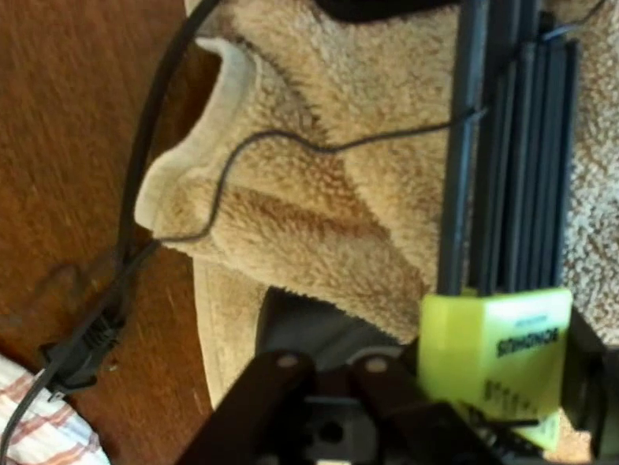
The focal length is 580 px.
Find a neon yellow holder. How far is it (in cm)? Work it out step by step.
Location: (494, 341)
Endpoints: (494, 295), (494, 421)
Apparent size = 421 - 295 = 126 px
Actual size: about 3.0 cm
Depth = focal length * actual size / apparent size = 580 * 3.0 / 126 = 13.8 cm
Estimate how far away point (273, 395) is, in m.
0.110
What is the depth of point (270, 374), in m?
0.117
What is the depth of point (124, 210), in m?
0.226
